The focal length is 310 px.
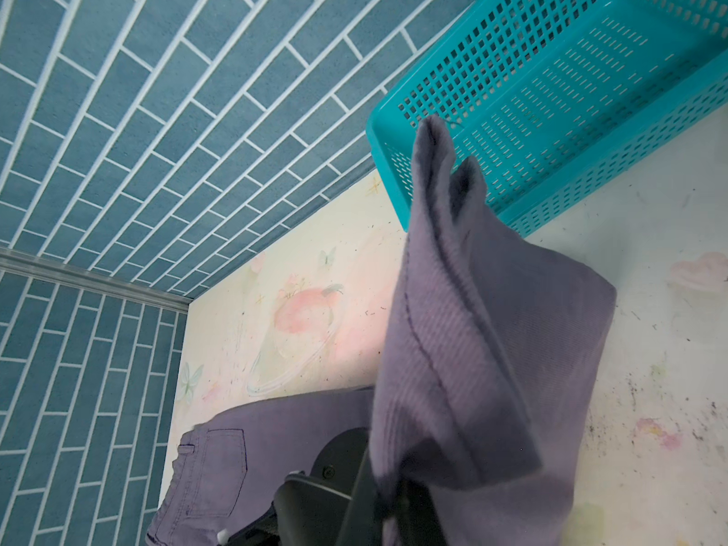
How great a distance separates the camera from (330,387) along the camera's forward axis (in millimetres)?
459

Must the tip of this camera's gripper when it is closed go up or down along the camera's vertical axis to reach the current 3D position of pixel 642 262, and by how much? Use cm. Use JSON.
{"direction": "up", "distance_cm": 6.2}

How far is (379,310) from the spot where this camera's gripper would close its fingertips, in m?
0.353

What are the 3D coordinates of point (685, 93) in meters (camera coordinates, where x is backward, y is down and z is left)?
(-0.213, -0.123, -0.236)

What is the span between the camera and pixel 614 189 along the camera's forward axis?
11.82 inches

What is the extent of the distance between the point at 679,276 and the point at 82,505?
0.999 m

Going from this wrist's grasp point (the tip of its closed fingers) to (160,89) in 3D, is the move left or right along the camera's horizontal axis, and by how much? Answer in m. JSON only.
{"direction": "left", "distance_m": 0.279}

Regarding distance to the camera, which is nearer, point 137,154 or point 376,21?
point 376,21

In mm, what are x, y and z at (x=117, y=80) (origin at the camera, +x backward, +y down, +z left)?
(-424, -232, 318)

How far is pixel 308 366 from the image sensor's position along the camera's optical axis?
1.650 feet

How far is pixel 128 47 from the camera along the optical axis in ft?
1.294

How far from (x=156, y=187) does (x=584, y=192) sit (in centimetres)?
65.2

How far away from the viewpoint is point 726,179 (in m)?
0.248

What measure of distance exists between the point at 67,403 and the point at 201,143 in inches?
22.84

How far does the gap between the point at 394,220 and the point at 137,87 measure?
38.6 cm

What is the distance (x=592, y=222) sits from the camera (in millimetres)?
304

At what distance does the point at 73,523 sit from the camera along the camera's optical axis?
609 millimetres

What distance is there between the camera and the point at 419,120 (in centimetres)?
43.0

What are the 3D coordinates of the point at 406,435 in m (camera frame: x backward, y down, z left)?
(-0.086, 0.043, -0.013)

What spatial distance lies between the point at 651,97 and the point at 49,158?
802 millimetres

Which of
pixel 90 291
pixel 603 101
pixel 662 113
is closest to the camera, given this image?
pixel 662 113

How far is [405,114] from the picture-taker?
1.391ft

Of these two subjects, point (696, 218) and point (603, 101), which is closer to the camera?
point (696, 218)

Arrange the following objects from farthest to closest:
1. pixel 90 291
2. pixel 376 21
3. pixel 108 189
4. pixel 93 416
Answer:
pixel 90 291, pixel 93 416, pixel 108 189, pixel 376 21

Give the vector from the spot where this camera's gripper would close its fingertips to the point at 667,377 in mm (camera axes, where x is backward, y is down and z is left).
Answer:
(-140, 27, -242)

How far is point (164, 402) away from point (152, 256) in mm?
335

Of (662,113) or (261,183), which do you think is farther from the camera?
(261,183)
